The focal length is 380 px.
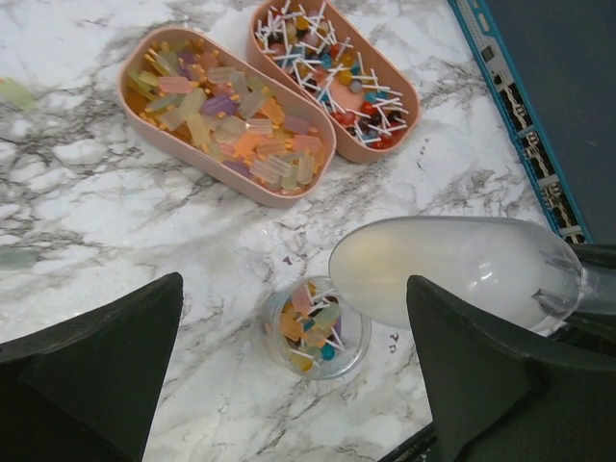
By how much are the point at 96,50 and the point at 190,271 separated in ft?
0.728

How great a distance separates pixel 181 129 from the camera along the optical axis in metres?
0.326

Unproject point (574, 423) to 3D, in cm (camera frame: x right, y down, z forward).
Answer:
(4.0, 2.9, 5.7)

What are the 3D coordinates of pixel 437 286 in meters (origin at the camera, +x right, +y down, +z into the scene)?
(0.043, 0.017, 0.128)

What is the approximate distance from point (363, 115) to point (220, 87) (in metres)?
0.155

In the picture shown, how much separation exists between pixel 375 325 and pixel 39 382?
1.113ft

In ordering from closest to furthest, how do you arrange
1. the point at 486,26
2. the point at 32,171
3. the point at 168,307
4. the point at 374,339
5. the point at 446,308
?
1. the point at 446,308
2. the point at 168,307
3. the point at 32,171
4. the point at 374,339
5. the point at 486,26

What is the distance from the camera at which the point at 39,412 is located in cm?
7.1

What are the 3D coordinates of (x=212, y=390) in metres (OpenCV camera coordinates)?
(-0.085, 0.133, 0.322)

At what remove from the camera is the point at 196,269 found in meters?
0.337

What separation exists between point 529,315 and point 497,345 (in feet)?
0.375

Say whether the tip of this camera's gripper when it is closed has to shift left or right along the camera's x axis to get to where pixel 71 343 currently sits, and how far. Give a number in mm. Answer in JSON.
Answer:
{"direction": "left", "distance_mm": 45}

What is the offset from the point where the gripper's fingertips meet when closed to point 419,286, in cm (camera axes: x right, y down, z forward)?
(4.5, -0.1, -1.6)

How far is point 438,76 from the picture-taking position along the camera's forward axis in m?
0.472

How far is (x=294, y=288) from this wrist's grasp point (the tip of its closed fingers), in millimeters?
190

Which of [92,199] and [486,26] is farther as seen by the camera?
[486,26]

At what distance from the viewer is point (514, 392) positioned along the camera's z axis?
0.236 feet

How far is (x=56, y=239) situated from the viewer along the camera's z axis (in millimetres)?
305

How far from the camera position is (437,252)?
0.169 m

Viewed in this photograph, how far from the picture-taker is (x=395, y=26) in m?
0.465

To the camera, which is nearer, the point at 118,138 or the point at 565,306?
the point at 565,306

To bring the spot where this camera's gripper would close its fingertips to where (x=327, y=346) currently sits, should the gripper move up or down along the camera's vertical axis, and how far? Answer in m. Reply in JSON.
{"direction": "down", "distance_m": 0.081}

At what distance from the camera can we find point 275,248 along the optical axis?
364mm

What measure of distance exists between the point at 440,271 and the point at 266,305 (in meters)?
0.207

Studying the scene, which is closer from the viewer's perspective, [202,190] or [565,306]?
[565,306]

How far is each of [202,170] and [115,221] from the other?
0.291 ft

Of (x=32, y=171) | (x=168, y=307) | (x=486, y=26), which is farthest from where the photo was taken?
(x=486, y=26)
